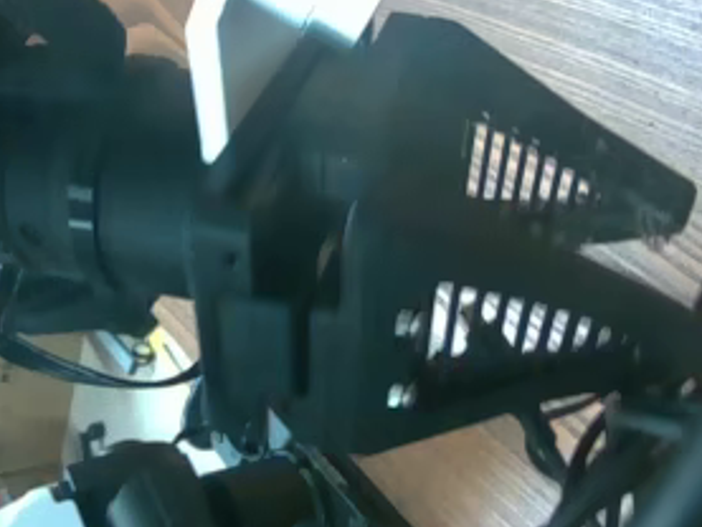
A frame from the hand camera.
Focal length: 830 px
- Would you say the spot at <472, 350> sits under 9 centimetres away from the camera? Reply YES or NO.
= NO
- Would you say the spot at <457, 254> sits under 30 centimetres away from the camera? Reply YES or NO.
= YES
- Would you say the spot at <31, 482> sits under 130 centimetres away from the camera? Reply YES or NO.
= NO
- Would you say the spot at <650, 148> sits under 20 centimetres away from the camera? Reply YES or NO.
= NO
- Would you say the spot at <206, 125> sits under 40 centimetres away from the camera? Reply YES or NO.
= YES
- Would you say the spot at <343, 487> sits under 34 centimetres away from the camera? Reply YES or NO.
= NO
